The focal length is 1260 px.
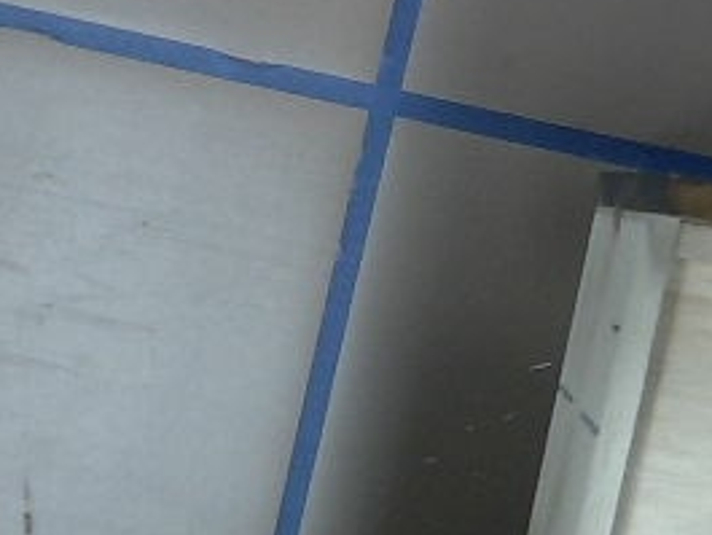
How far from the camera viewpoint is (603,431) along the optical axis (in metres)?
0.313

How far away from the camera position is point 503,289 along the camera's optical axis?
47.9 centimetres

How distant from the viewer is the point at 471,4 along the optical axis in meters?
0.461

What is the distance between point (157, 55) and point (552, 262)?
0.546 feet

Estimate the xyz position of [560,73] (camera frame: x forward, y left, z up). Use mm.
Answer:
(465, -75, 71)

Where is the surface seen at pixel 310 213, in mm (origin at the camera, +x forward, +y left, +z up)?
(476, 17, 20)

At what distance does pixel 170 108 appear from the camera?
0.469 metres

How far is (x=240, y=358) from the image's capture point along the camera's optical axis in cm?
48.5

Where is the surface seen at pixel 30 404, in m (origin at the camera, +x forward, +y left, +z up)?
(0.490, 0.127, -0.054)

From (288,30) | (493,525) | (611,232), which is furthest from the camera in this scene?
(493,525)

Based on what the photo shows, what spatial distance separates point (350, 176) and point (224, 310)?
2.79 inches

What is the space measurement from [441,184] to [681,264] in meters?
0.141

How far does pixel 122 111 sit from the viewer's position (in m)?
0.470

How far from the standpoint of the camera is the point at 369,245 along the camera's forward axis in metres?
0.477

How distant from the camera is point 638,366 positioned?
310 mm

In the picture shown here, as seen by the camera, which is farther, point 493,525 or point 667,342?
point 493,525

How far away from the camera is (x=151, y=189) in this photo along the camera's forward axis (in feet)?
1.558

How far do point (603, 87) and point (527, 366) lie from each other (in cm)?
10.9

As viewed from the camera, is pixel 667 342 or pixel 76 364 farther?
pixel 76 364

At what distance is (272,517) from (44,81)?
0.620ft

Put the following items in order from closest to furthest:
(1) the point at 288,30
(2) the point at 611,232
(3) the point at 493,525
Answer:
(2) the point at 611,232, (1) the point at 288,30, (3) the point at 493,525

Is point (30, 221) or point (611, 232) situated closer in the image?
point (611, 232)
